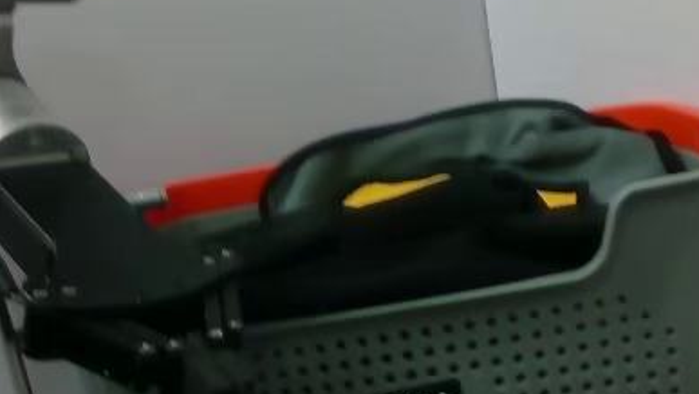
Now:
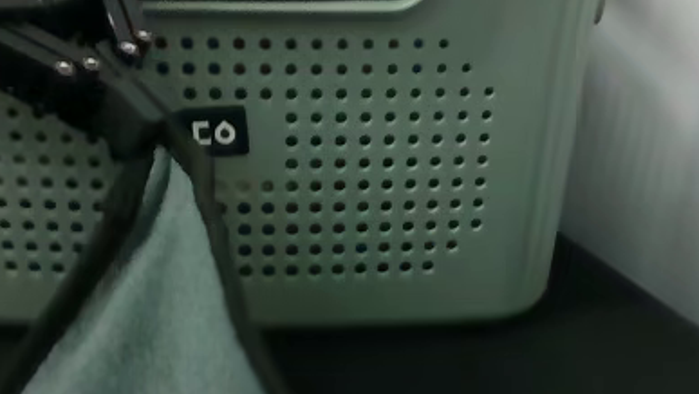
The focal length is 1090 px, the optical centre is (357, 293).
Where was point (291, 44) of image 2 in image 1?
[491, 321]
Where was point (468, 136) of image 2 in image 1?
[659, 372]
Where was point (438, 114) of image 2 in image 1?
[627, 358]
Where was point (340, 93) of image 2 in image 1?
[538, 354]
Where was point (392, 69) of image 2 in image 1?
[581, 327]
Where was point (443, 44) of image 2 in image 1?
[621, 299]
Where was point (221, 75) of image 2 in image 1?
[435, 355]
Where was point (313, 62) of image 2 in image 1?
[512, 332]
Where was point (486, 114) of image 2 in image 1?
[671, 351]
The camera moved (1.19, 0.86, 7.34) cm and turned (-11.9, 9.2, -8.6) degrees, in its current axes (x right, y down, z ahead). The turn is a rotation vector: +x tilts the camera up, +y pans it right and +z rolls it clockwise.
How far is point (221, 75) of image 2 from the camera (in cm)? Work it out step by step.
In image 1: (435, 355)
Lens distortion: small
With the camera's turn undone = (435, 355) rotated by (11.9, -9.2, 8.6) degrees = (266, 125)
Shift in y = 125 − 75 = 50 px
Pixels from centre = 125 − 293 = -168 px
Depth = (focal length × move down − pixels from centre × move ahead) / shift = (1090 × 0.86 − (-168) × 7.34) / 50 = (937.4 − (-1233.12)) / 50 = 2170.52 / 50 = 43.4 cm
